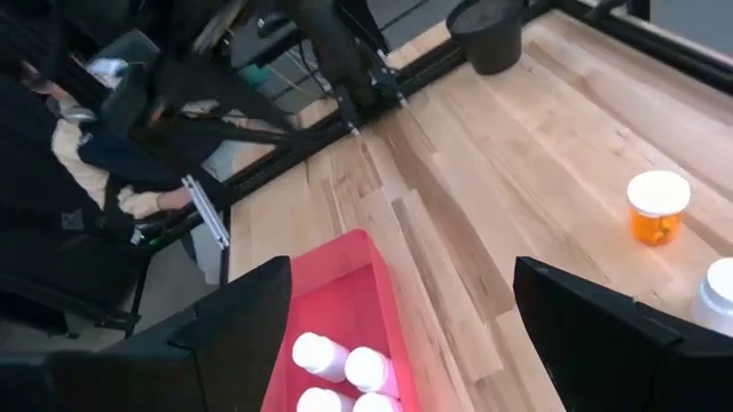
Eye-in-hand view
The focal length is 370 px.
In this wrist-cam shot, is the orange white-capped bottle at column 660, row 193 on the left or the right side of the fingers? right
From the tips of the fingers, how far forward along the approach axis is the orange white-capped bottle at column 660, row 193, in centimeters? 21.4
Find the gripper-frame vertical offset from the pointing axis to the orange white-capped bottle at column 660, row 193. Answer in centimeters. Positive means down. 4.9
